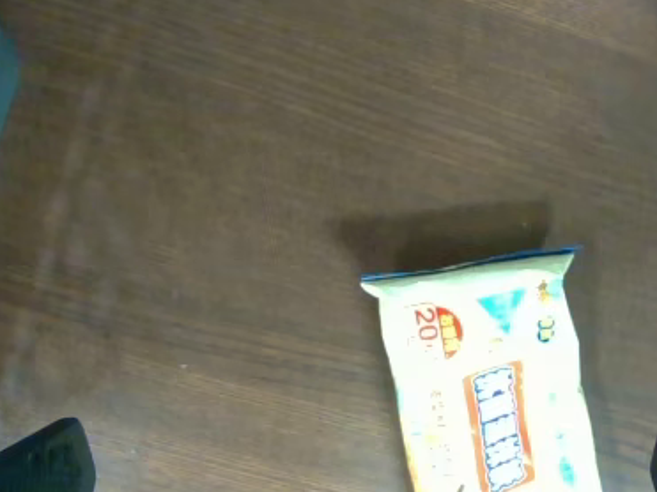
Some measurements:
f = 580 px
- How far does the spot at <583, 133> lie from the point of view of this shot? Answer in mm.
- About 376 mm
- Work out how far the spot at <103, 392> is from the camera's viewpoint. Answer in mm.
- About 381 mm
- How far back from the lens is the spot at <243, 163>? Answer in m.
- About 0.376 m
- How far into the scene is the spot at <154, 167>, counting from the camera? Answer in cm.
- About 37.6 cm
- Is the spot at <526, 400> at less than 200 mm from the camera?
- No
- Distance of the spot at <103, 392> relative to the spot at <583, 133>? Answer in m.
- About 0.359 m
